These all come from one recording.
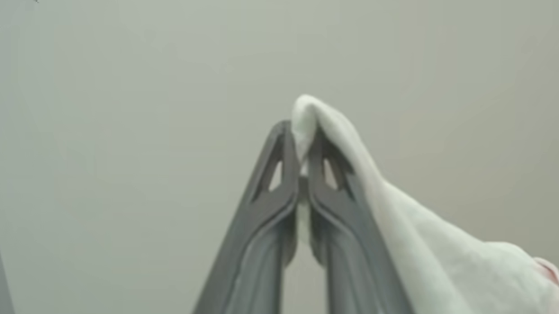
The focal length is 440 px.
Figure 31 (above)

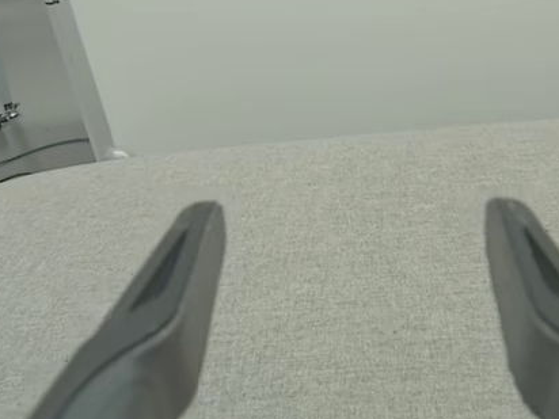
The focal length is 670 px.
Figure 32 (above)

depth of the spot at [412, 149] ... 44.6 cm.
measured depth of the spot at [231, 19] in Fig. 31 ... 57.2 cm.
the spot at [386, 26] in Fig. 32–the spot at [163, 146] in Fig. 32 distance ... 30.1 cm.
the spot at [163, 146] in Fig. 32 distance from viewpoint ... 79.8 cm.
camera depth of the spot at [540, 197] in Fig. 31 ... 58.0 cm.
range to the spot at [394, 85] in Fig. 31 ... 57.6 cm.
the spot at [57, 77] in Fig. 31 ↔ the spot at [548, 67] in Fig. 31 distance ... 66.1 cm.
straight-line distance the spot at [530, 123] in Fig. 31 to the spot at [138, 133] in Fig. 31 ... 52.2 cm.
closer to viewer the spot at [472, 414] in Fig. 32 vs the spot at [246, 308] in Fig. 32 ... The spot at [472, 414] in Fig. 32.
